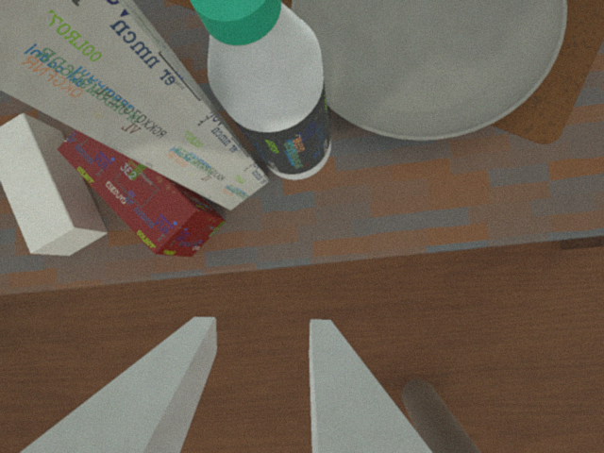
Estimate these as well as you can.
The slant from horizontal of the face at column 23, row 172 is 0°.
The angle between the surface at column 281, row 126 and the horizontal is 90°.
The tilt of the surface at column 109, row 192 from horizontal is 0°.
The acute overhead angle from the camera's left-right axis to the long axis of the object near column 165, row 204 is 44°.
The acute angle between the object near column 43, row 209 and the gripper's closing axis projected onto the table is 59°.
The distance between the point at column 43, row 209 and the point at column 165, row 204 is 10 cm.
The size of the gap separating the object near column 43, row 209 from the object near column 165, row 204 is 2 cm.
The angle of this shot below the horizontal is 80°.
